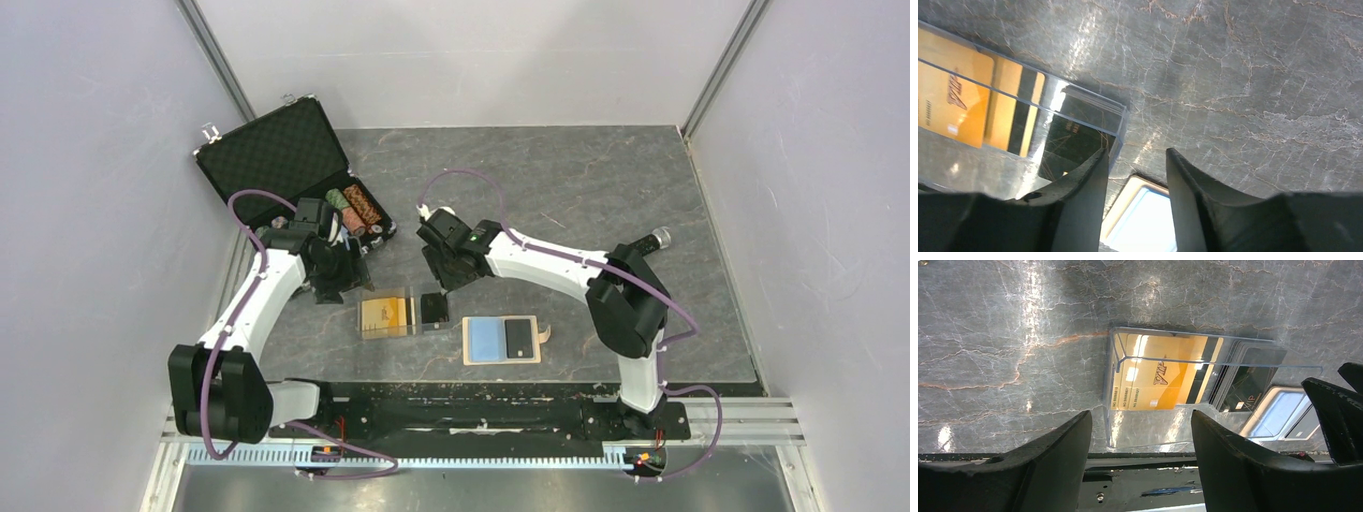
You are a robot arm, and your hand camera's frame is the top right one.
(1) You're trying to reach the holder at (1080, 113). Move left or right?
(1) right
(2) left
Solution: 2
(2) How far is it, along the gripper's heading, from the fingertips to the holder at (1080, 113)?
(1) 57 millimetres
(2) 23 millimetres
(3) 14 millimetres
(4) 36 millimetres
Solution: 1
